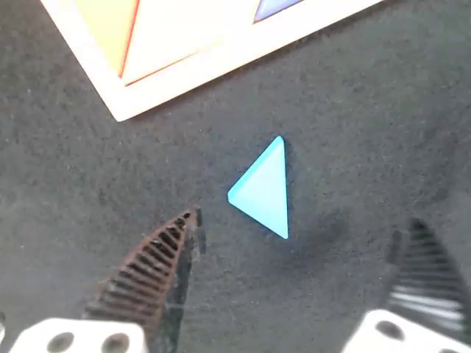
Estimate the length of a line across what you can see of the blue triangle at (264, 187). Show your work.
True span ≈ 2.5 cm
Opposite edges: (230, 189), (286, 187)
Span in the image = √((286 − 230)² + (189 − 187)²) = 56 px
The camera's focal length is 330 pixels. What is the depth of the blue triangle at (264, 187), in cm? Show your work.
Depth = focal length × true span ÷ span in the image = 330 × 2.5 ÷ 56 = 14.7 cm
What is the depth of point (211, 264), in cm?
17.2
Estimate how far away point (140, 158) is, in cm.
14.6
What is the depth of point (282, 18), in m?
0.118
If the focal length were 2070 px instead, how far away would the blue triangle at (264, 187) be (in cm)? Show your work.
Depth = focal length × true span ÷ span in the image = 2070 × 2.5 ÷ 56 = 92.4 cm
